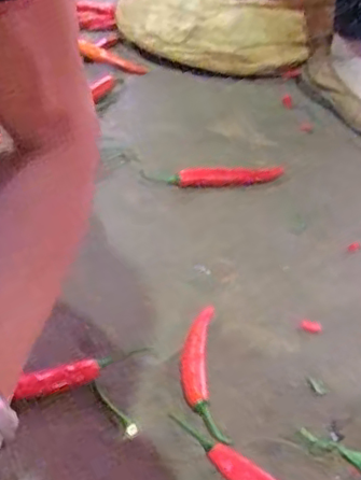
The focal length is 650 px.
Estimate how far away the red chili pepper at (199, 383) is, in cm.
49.4
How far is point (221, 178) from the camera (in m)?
0.72
